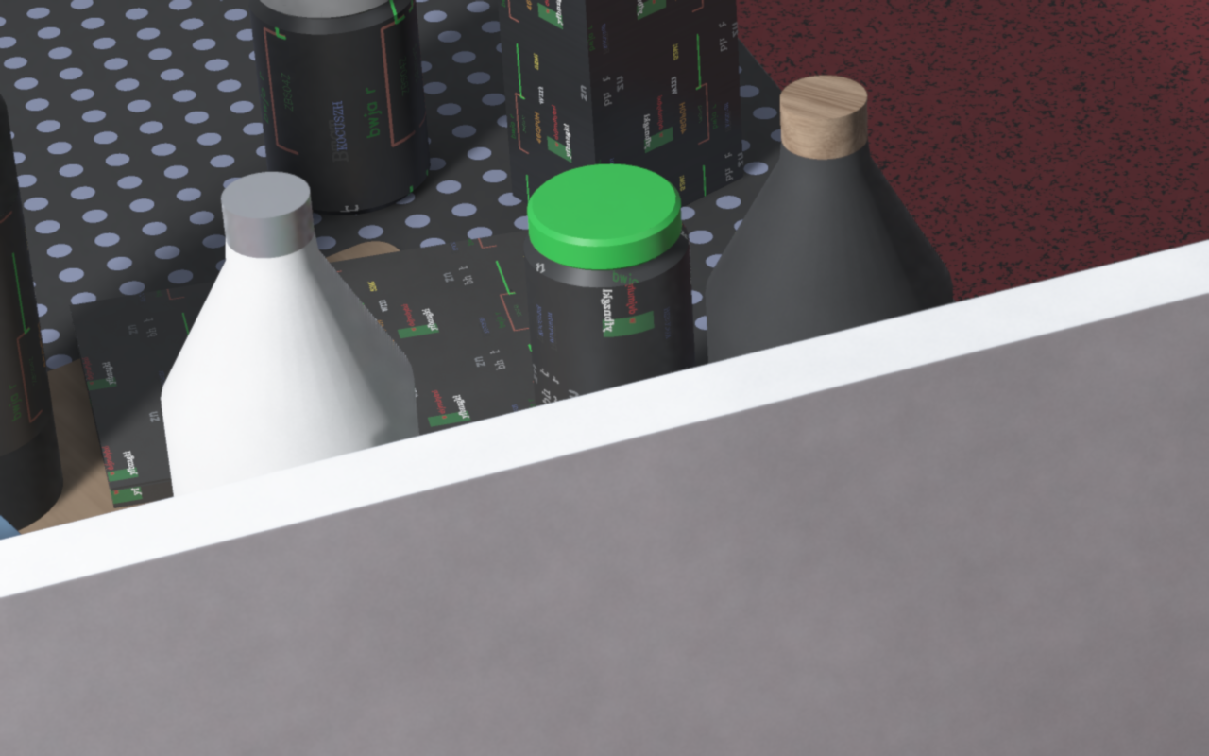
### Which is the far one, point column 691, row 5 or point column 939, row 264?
Point column 691, row 5

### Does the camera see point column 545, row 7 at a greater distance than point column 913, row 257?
Yep

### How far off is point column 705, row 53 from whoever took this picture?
~1.98 metres

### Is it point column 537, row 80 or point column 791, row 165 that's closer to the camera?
Point column 791, row 165

